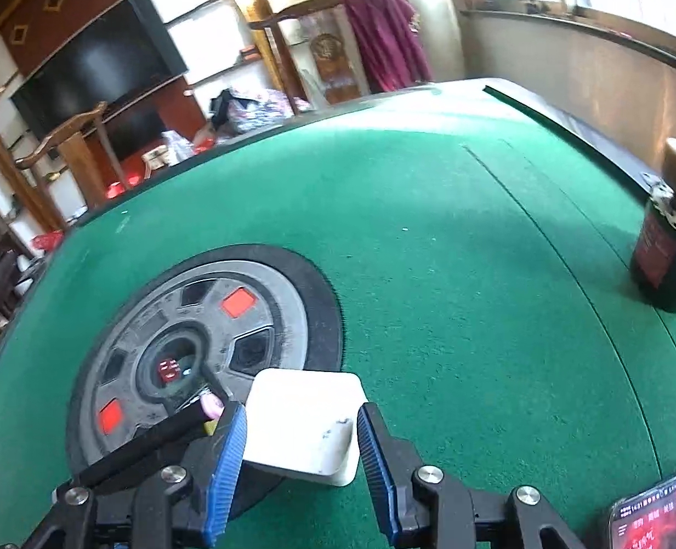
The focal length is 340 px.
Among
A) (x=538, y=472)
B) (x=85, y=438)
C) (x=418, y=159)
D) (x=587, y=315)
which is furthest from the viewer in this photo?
(x=418, y=159)

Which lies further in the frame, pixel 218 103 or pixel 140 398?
pixel 218 103

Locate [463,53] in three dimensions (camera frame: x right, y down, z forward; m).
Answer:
(0.696, -1.209, 1.450)

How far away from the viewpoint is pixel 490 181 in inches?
10.16

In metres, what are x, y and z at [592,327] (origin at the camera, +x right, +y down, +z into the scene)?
(0.139, 0.022, 0.143)

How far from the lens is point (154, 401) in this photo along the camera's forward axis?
0.589 feet

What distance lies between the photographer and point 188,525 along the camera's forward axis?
53mm

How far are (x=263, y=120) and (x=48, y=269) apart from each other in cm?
140.9

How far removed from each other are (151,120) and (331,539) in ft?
7.92

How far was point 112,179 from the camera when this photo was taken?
2.08 m

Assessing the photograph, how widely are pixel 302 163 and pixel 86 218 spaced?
50.1 cm

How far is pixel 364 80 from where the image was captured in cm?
101.7

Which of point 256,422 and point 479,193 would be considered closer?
point 256,422

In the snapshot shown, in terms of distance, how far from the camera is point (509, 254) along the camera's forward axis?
19.5 centimetres

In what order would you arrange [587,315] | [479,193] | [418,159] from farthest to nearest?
[418,159] > [479,193] > [587,315]

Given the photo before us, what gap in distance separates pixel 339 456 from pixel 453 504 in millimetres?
62

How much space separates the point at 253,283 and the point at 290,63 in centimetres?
193.8

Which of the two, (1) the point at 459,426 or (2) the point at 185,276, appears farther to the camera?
(2) the point at 185,276

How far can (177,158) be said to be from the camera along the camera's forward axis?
1663 mm

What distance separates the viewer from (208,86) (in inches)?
71.08

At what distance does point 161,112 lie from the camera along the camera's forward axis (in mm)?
1818

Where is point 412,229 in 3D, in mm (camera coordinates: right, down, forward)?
(53, -33, 236)

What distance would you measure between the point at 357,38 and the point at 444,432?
1.14m
